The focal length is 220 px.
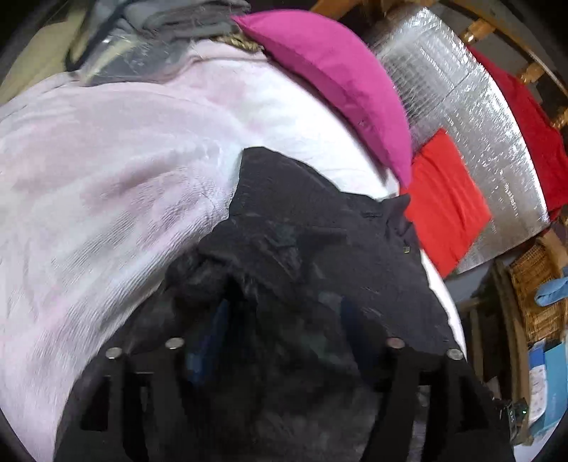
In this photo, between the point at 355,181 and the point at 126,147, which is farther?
the point at 355,181

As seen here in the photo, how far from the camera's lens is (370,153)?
33.9cm

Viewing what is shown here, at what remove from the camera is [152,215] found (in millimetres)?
139

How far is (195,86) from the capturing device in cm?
27.8

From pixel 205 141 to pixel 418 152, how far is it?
63.4 centimetres

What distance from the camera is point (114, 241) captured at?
4.48 inches

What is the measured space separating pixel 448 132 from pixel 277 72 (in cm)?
59.9

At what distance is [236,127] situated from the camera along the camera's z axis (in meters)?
0.274

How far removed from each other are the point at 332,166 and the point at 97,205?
12.39 inches

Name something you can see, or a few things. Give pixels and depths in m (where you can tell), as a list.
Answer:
- pale pink blanket [107,185]: 0.126 m
- large black garment [302,249]
- red pillow [444,199]: 0.516 m
- silver foil panel [458,78]
- wicker chair [526,277]
- magenta pillow [330,82]: 0.269 m

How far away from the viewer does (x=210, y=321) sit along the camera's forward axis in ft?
0.288

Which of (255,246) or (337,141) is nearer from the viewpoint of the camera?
(255,246)

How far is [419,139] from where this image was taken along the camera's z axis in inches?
22.53

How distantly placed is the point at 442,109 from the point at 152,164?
794 millimetres

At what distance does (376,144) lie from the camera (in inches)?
11.73

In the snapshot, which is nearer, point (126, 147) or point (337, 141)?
point (126, 147)

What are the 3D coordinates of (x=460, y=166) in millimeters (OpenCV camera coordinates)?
(582, -246, 500)

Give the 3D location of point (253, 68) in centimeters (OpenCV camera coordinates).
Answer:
(-5.1, -30.0, 28.6)
